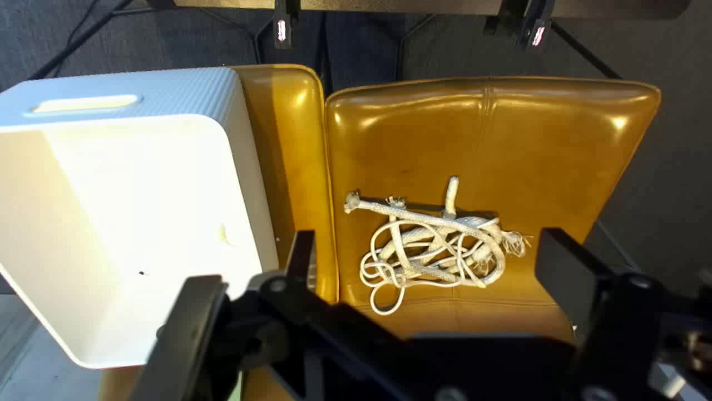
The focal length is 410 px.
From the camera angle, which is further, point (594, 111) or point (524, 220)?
point (524, 220)

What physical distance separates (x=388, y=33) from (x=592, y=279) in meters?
1.244

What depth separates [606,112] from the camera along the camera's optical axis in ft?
1.856

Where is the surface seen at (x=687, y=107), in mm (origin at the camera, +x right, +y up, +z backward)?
(1118, 313, -1375)

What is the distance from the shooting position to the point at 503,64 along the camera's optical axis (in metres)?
1.300

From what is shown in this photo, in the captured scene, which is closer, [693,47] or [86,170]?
[86,170]

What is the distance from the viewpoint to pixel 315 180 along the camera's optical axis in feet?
1.983

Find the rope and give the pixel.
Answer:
[422,216]

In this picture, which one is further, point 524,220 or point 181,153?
point 524,220

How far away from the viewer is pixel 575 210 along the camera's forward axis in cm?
66.7

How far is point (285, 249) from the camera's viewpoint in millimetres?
685

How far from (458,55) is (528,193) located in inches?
30.40

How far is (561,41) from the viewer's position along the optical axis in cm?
126.4

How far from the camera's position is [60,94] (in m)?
0.454

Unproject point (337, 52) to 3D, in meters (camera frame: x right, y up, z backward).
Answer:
(-0.053, 0.459, -1.266)

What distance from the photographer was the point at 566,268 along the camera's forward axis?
0.450 ft

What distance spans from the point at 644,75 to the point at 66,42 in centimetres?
178.5

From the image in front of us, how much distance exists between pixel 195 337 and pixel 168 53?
1344mm
